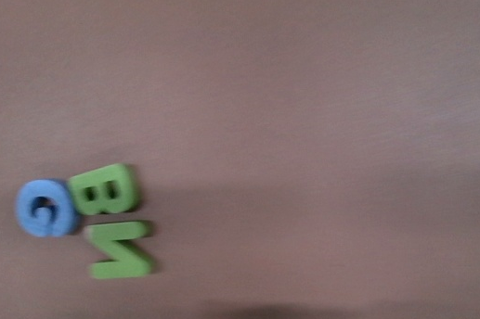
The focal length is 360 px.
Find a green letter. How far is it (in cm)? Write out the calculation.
Location: (112, 236)
Endpoints: (117, 222), (121, 277)
Apparent size = √((121 − 117)² + (277 − 222)²) = 55 px
Actual size ≈ 2.9 cm
Depth = focal length × actual size / apparent size = 360 × 2.9 / 55 = 19.0 cm
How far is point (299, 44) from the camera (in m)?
0.174
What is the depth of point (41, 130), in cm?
19.1
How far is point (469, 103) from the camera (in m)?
0.169
